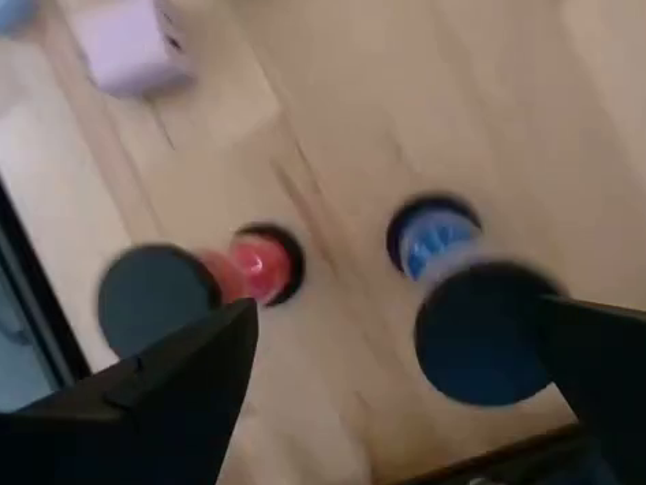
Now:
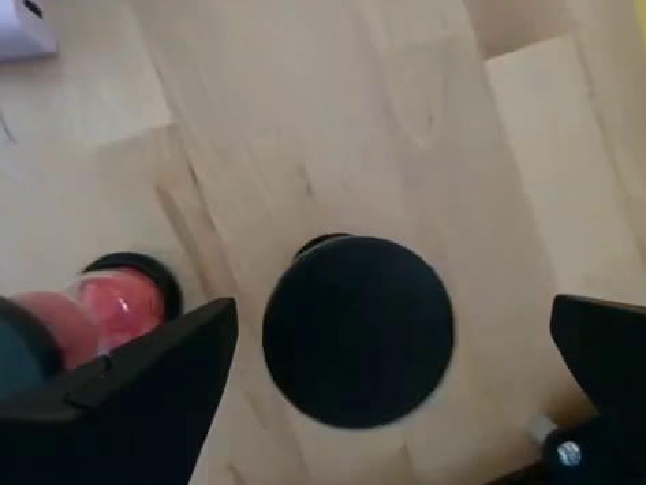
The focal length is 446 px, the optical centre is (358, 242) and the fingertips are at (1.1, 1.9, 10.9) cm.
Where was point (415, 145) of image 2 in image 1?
[495, 103]
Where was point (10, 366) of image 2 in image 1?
[191, 295]
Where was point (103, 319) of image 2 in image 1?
[245, 273]
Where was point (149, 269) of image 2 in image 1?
[276, 233]
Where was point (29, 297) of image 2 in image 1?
[199, 250]
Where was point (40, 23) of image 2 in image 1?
[181, 57]
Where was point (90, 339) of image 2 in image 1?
[237, 287]
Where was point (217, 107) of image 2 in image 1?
[314, 92]
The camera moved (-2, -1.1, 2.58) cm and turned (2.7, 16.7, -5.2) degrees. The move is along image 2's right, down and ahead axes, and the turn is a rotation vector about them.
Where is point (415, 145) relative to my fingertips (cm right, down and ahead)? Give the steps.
In image 1: (495, 103)
Lens distortion: small
With the camera's turn undone = (495, 103) rotated by (-2.7, -16.7, 5.2) degrees = (370, 138)
Disparity in x = 370 - 415 = -45 px
Pixels from centre = 370 - 358 = 12 px
Depth = (focal length × move right - pixels from centre × move ahead) / disparity = (446 × (-2) - 12 × 2.58) / (-45) = (-892 - 30.96) / (-45) = -922.96 / (-45) = 20.5 cm
Right of the camera = (x - centre x) × depth / focal length = (415 - 358) × 20.5 / 446 = 2.6 cm
Down from the camera = (y - centre y) × depth / focal length = (145 - 242) × 20.5 / 446 = -4.5 cm
From the fingertips = (right, down, depth) - fingertips = (2.6, -4.5, 20.5) - (1.1, 1.9, 10.9) = (1.5, -6.4, 9.6) cm
Between the fingers? no
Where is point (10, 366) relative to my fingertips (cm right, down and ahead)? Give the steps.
In image 1: (191, 295)
Lens distortion: small
With the camera's turn undone = (191, 295) rotated by (-2.7, -16.7, 5.2) degrees = (11, 303)
Disparity in y = 303 - 366 = -63 px
Pixels from centre = 303 - 242 = 61 px
Depth = (focal length × move down - pixels from centre × move ahead) / disparity = (446 × (-1.1) - 61 × 2.58) / (-63) = (-490.6 - 157.38) / (-63) = -647.98 / (-63) = 10.3 cm
Right of the camera = (x - centre x) × depth / focal length = (10 - 358) × 10.3 / 446 = -8.0 cm
Down from the camera = (y - centre y) × depth / focal length = (366 - 242) × 10.3 / 446 = 2.9 cm
From the fingertips = (right, down, depth) - fingertips = (-8.0, 2.9, 10.3) - (1.1, 1.9, 10.9) = (-9.1, 1.0, -0.6) cm
Between the fingers? no
